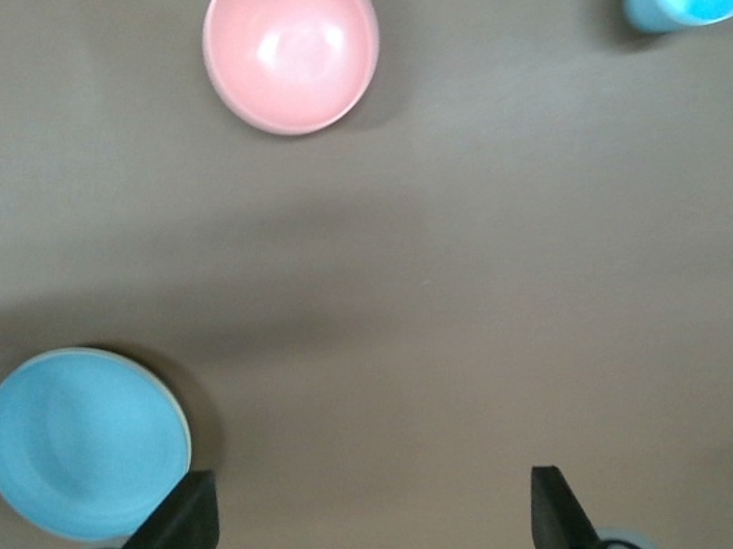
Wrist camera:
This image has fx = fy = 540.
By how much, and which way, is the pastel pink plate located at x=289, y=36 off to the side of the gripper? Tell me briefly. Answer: Estimate: 8.9 centimetres left.
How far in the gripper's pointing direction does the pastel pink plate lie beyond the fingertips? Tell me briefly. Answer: Still 31.7 centimetres.
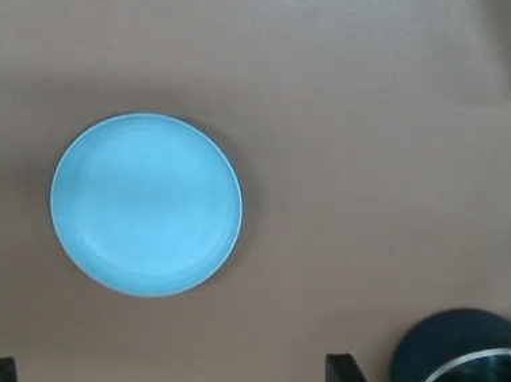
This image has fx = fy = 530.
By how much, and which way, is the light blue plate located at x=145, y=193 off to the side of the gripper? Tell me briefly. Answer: Estimate: 5.2 centimetres left.
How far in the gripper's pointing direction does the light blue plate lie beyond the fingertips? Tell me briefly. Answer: Still 39.7 centimetres.
